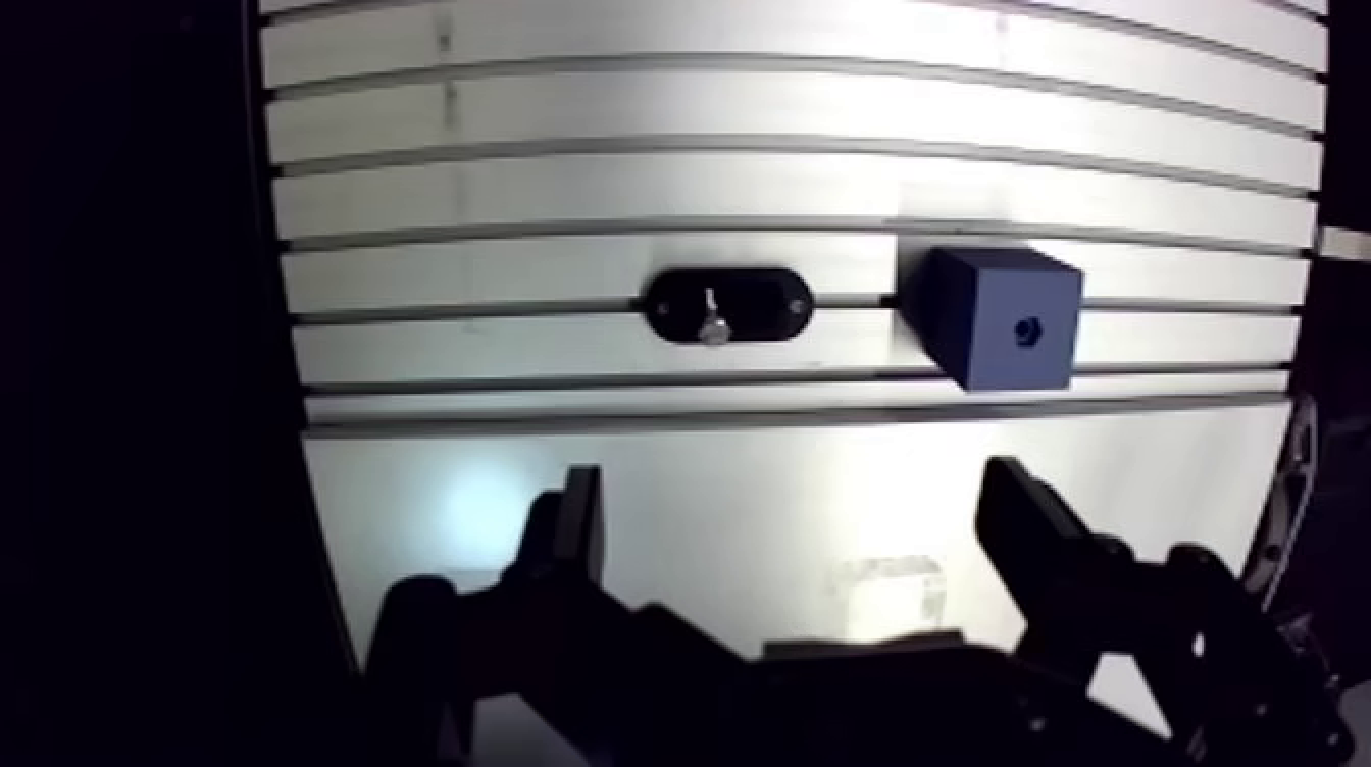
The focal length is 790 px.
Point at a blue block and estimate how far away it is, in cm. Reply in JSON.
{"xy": [974, 307], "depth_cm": 42.2}
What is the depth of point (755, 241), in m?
0.473
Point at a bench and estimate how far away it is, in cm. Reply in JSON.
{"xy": [817, 125], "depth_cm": 44.7}
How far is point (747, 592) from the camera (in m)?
0.553
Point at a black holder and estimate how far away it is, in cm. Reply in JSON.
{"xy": [776, 307], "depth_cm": 47.3}
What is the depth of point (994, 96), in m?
0.441
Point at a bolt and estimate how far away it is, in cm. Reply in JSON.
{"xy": [715, 317], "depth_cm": 44.5}
